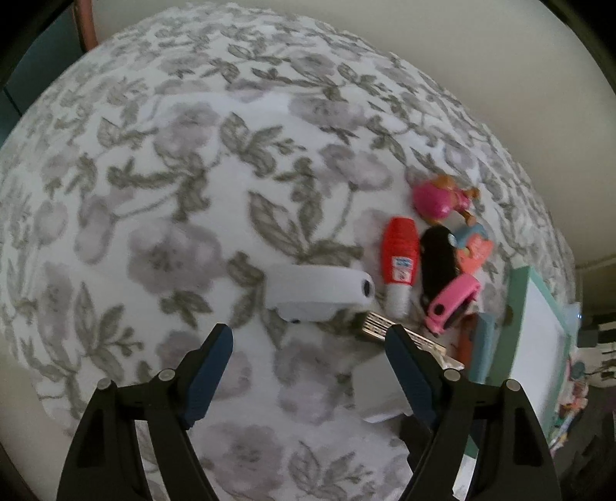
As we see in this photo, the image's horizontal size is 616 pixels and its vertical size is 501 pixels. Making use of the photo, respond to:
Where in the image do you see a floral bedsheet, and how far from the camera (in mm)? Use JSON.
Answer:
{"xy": [193, 200], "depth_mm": 154}

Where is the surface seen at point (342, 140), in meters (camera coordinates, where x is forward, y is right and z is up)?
(0.193, 0.032, 0.113)

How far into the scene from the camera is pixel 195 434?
0.392ft

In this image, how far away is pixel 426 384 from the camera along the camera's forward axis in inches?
2.60

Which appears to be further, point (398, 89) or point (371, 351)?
point (398, 89)

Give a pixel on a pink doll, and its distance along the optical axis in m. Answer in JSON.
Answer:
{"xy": [443, 197], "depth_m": 0.165}

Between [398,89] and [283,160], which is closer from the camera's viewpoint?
[283,160]

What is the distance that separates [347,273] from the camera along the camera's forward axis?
0.121 metres

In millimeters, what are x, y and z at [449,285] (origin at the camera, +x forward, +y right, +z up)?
(147, 102, -15)

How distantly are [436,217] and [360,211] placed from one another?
2.65 inches

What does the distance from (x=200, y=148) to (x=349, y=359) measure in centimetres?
19.9

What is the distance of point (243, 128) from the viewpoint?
17.4 centimetres

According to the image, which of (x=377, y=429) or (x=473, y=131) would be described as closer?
(x=377, y=429)

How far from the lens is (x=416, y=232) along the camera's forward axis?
0.166 metres

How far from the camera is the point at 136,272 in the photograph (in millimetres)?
135

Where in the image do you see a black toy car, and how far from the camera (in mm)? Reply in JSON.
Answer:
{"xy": [439, 262], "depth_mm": 164}

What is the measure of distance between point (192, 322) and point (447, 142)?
0.321 metres

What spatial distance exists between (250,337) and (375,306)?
91mm

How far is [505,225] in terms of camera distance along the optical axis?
0.230 metres

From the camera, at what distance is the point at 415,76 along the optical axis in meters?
0.266
